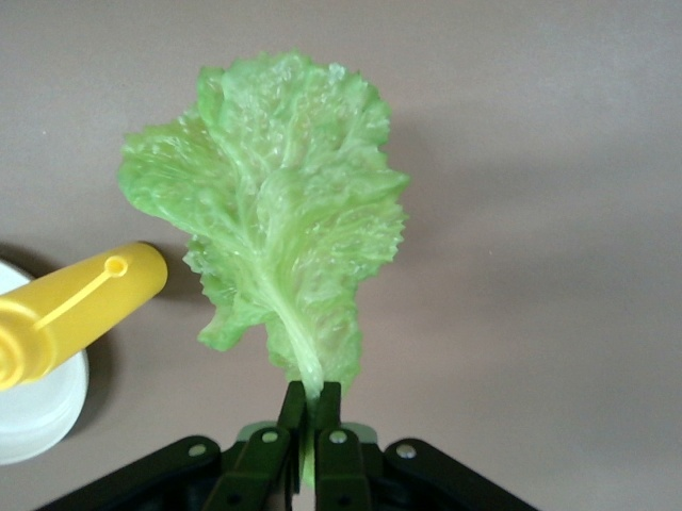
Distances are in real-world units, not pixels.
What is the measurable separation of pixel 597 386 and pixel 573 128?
22.3 centimetres

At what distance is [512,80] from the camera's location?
296 mm

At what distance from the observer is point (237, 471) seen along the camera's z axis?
3.88 inches

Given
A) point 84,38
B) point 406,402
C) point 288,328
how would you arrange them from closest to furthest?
1. point 288,328
2. point 84,38
3. point 406,402

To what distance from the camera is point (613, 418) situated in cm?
36.6

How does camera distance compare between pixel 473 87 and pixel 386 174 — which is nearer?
pixel 386 174

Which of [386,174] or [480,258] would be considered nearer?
[386,174]

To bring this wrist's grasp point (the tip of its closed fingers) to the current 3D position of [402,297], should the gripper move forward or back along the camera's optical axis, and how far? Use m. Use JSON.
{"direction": "forward", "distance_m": 0.176}

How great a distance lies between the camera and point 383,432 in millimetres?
373

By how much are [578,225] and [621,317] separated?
0.092 meters

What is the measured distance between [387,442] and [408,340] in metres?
0.104

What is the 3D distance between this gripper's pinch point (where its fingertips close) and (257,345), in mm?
200

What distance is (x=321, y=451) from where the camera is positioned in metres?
0.111

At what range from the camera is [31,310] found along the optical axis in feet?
0.669

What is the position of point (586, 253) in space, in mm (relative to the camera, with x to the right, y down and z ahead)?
(195, -3, 328)

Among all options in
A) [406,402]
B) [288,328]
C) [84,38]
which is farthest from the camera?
[406,402]

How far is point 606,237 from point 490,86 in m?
0.152

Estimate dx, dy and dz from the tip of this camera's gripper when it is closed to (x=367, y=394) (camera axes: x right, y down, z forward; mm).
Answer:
(31, 61, 199)

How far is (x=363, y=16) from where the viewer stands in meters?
0.287

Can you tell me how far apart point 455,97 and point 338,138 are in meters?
0.181

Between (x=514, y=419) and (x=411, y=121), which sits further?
(x=514, y=419)

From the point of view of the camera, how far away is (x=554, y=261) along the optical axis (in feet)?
1.083

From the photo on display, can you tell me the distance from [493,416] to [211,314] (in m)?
0.264

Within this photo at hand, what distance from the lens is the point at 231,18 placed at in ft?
0.946

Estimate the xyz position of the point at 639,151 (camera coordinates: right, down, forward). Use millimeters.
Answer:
(223, -80, 308)

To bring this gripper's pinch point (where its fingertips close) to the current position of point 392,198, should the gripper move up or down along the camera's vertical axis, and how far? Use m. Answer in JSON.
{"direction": "up", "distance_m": 0.083}

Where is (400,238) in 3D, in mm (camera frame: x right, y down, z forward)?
(22, -7, 163)
